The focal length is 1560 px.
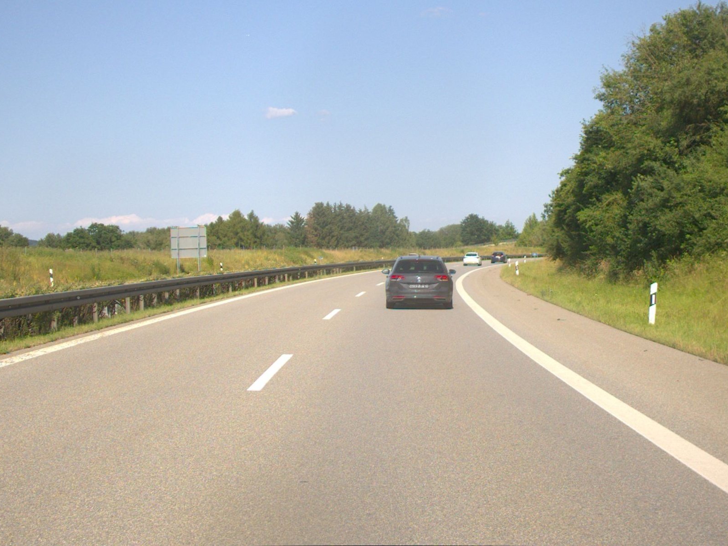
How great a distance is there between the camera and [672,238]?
56.0m

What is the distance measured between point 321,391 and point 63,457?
5755 mm

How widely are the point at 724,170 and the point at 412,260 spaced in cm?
1448

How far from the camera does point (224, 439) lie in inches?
491

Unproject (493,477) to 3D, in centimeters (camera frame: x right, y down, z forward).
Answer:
(87, 137, 1052)

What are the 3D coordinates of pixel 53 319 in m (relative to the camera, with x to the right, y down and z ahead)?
(-5.61, 0.84, 28.17)

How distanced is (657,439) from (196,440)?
148 inches

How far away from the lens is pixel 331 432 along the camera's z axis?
1307cm

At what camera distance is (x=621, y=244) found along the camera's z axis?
227 ft

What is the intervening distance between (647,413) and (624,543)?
21.7ft

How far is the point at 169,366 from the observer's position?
65.1 feet

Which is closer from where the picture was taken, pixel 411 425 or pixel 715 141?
pixel 411 425

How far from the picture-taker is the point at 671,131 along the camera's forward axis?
190 feet

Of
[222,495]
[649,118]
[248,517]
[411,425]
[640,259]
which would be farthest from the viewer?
[649,118]

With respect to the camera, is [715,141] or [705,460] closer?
[705,460]

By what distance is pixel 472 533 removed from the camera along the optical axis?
8400 millimetres

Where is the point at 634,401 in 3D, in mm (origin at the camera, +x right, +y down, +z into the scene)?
(2764, 1301, 15905)

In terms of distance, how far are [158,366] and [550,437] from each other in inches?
321

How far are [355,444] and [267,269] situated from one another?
164ft

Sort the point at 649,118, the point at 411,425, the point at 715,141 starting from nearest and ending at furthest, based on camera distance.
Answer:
1. the point at 411,425
2. the point at 715,141
3. the point at 649,118

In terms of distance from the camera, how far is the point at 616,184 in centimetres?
7204

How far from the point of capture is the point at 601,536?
8359 millimetres

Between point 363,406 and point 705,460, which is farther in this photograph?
point 363,406
